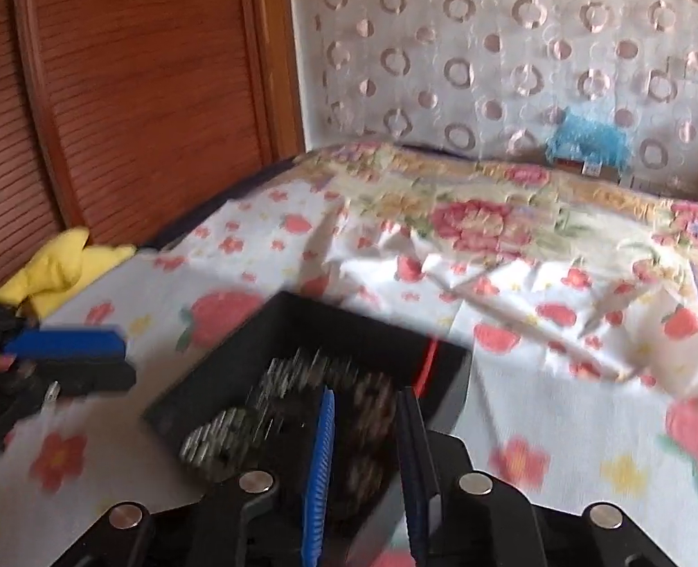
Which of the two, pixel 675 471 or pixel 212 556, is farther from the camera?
pixel 675 471

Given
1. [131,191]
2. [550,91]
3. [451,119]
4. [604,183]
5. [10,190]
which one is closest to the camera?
[10,190]

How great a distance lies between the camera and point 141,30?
0.812 metres

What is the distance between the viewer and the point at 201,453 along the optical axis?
21.9cm

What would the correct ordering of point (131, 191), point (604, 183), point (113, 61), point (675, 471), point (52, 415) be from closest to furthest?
point (675, 471) → point (52, 415) → point (113, 61) → point (131, 191) → point (604, 183)

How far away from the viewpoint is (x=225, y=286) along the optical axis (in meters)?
0.382

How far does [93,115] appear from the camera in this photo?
0.781 m

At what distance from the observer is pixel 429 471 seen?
82mm

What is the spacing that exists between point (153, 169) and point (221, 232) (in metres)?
0.292

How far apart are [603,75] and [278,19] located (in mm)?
1584

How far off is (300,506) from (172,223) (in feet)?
3.603

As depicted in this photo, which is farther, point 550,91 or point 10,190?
point 550,91

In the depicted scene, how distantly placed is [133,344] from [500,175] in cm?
115.6

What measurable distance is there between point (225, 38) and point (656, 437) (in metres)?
1.294

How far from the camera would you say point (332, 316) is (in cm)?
25.7

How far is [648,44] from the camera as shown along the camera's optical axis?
4.107 ft

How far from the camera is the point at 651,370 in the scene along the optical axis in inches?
20.72

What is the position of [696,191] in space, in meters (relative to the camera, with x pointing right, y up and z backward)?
(1.548, 0.430, -1.411)

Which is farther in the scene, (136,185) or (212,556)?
(136,185)

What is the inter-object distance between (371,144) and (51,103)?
1.040 meters

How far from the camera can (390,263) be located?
0.833 m

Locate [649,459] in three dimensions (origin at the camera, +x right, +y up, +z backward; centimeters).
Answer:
(17.6, -10.3, -19.0)

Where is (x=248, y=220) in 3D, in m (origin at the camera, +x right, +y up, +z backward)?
(-0.234, 0.147, -0.967)
